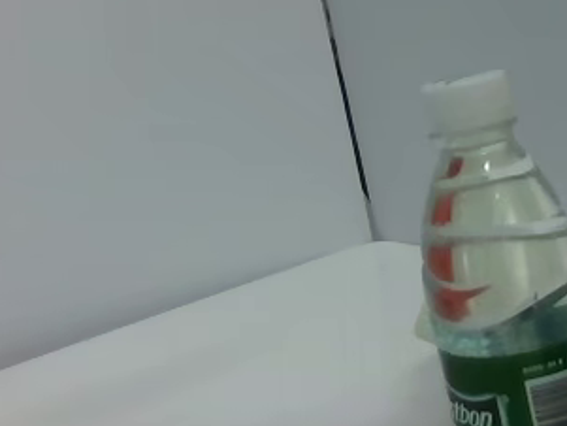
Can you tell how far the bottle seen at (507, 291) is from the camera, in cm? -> About 40.1 centimetres
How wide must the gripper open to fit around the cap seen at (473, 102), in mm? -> About 19 millimetres
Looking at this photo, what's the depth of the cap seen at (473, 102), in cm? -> About 40.4 centimetres
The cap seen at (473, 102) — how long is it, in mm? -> About 30 millimetres
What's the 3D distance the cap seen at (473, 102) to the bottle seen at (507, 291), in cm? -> About 6.7 centimetres
